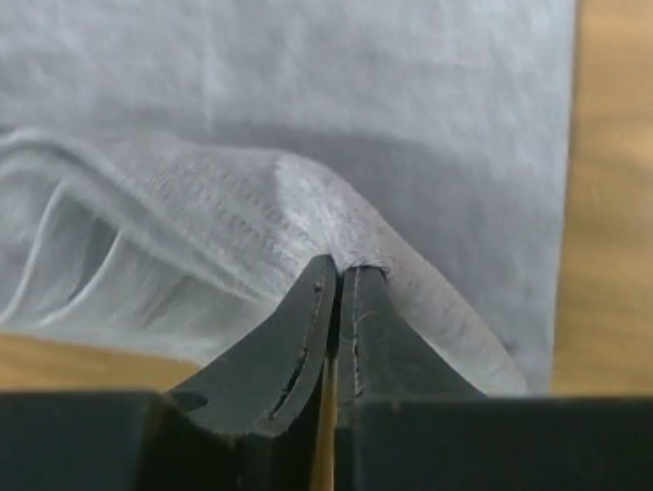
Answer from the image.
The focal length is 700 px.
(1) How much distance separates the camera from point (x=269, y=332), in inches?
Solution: 4.0 in
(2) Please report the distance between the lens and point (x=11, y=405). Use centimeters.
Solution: 3.6 cm
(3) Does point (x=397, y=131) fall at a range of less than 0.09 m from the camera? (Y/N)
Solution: N
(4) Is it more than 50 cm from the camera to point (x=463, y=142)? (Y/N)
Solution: N
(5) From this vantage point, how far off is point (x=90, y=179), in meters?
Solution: 0.166 m
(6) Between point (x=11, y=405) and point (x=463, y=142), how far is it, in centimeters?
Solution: 18.4 cm
